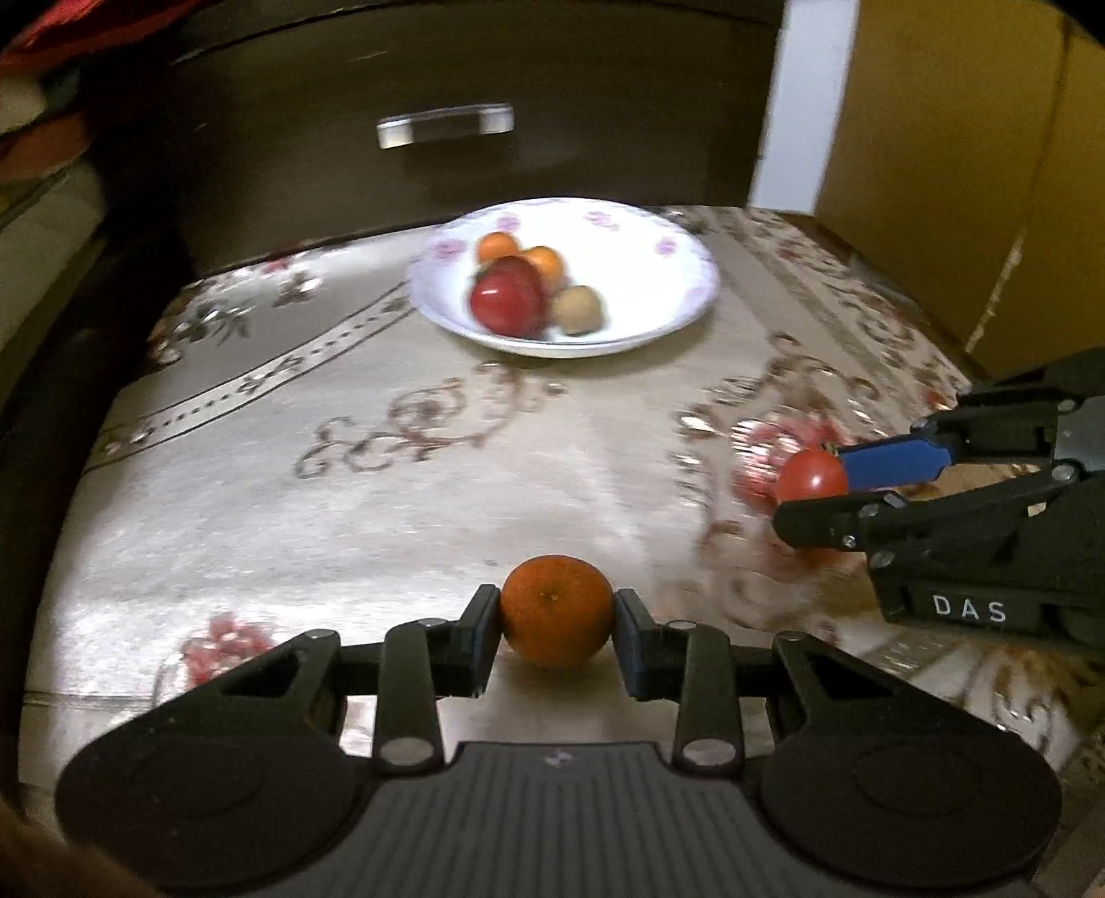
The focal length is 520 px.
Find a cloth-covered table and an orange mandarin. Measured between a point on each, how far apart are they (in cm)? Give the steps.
Cloth-covered table: at (414, 483), depth ≈ 21.6 cm
Orange mandarin: at (556, 608), depth ≈ 13.2 cm
Offset across the image ≈ 6.9 cm
Depth offset = 21.6 - 13.2 = 8.4 cm
Total distance = √(offset across the image² + depth offset²) = √(6.9² + 8.4²) = 10.9 cm
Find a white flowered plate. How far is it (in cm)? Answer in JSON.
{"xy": [641, 275], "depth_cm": 30.6}
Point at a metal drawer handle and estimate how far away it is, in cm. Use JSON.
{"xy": [445, 126], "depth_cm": 28.5}
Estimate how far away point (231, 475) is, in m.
0.214
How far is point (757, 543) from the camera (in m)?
0.199
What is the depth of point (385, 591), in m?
0.184
